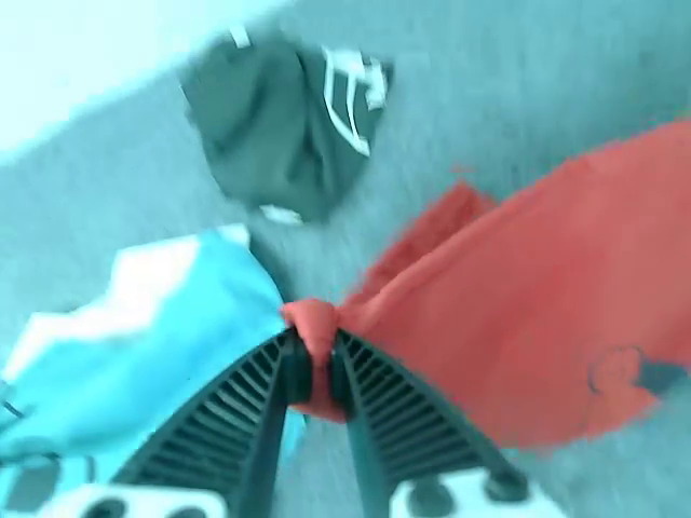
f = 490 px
Tell me the distance between the camera and the point at [482, 58]. No need to be exact.
0.39 m.
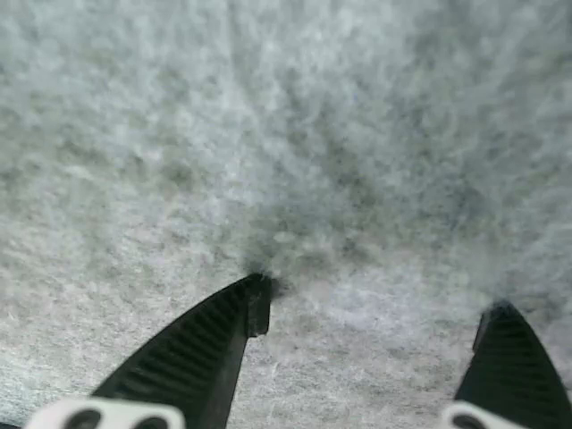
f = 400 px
Tell me the distance between the camera and the point at [343, 232]. No need to be exact.
0.09 m.
